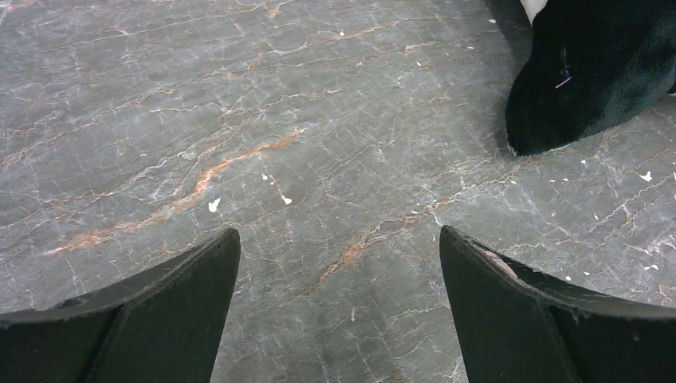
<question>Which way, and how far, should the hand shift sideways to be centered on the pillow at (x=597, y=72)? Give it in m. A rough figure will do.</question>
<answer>I'd say 0.16 meters to the right.</answer>
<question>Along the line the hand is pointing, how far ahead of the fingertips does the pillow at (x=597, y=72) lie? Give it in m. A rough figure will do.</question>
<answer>0.11 meters in the pointing direction.</answer>
